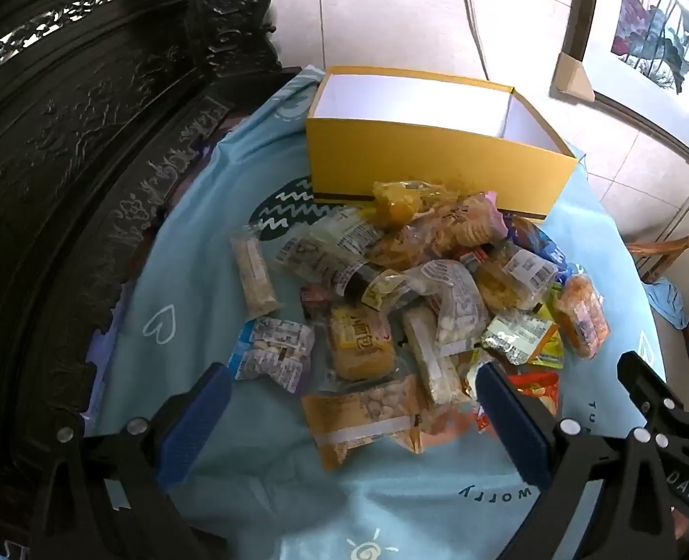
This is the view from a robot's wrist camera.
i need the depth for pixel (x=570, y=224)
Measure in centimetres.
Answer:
35.5 cm
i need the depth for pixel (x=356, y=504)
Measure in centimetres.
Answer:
19.3 cm
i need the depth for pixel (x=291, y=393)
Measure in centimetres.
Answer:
24.9 cm
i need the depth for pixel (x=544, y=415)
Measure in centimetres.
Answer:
6.7 cm
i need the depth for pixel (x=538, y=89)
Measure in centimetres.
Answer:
43.5 cm
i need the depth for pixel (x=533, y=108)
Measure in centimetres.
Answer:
33.5 cm
